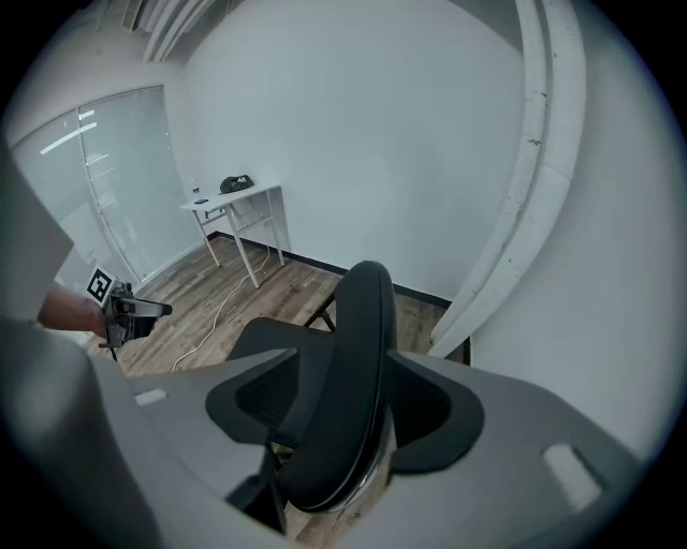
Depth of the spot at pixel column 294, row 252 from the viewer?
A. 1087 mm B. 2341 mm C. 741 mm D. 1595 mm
D
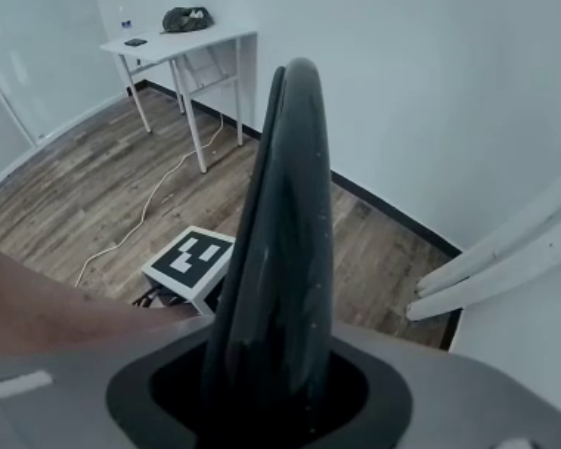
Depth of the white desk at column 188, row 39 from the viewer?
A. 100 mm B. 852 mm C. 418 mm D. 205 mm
B
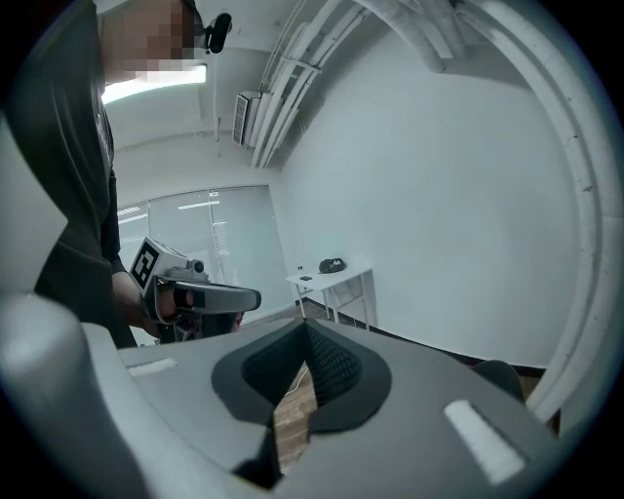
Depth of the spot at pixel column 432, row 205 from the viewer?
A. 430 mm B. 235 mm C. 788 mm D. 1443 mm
C
